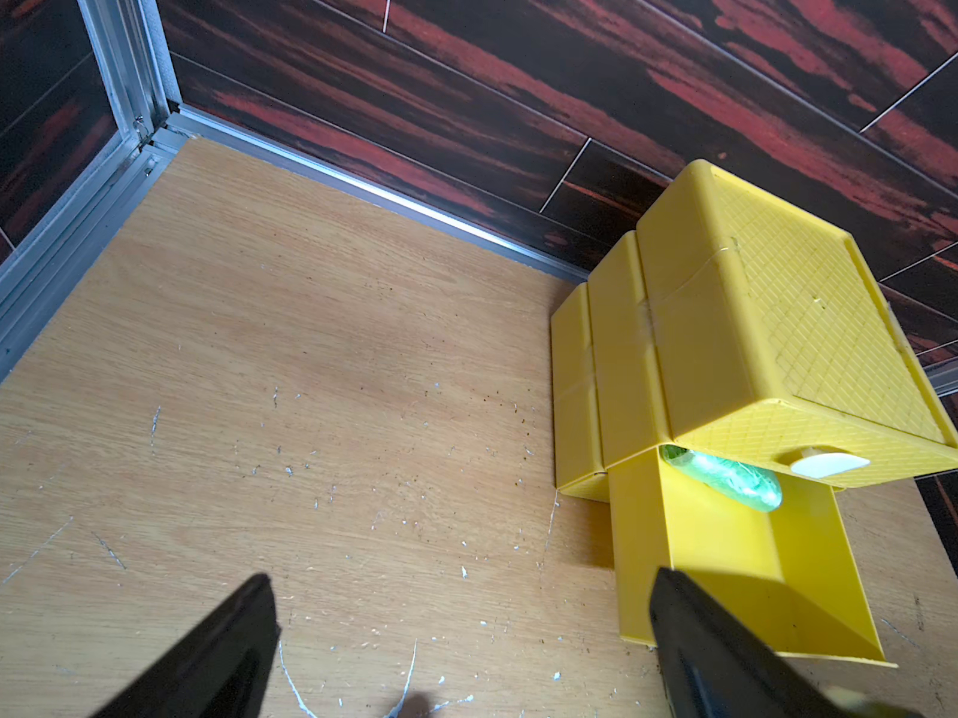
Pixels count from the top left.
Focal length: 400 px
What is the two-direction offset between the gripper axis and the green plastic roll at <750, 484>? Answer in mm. 248 mm right, 154 mm down
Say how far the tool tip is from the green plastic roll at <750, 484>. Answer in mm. 355 mm
